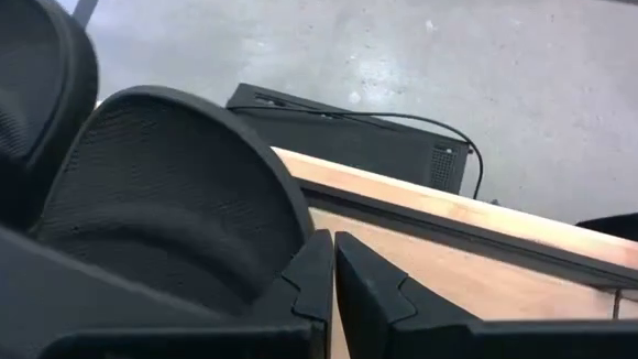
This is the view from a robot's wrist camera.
The range from the camera to the spot at (336, 258) is 9.2 centimeters.
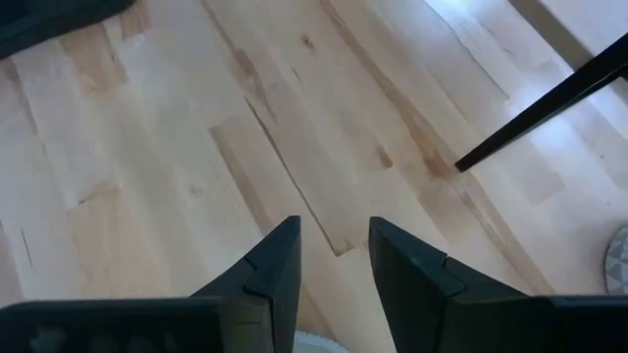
The range from the camera to the spot at (401, 65) is 32.8 centimeters.
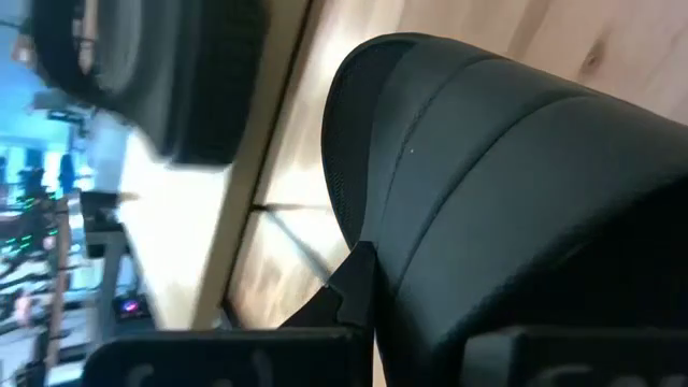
The range from the camera to the spot at (229, 83) is 34.9 centimeters.
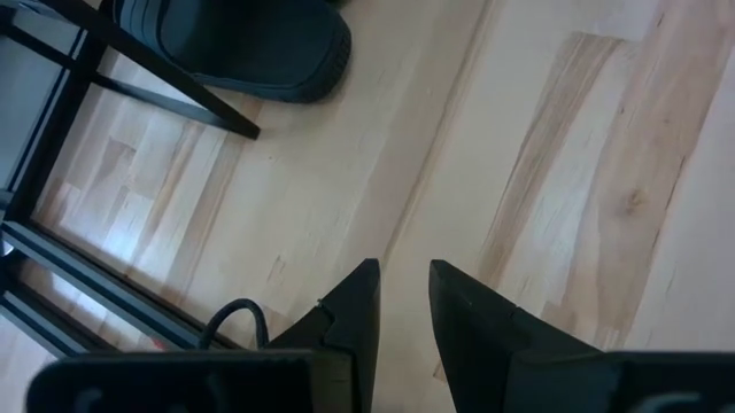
The range from the camera to the spot at (366, 297) is 7.8 centimeters.
